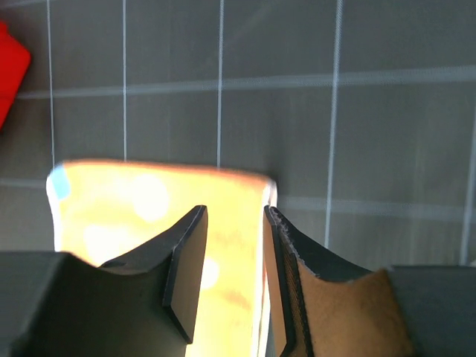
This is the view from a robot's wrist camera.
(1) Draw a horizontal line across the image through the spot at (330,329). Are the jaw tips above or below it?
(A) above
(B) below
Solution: A
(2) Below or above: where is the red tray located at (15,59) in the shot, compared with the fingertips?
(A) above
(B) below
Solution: A
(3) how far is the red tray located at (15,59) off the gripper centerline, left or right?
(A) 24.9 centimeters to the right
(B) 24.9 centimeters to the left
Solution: B
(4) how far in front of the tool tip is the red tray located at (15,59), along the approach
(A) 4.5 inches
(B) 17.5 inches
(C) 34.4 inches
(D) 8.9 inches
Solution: D
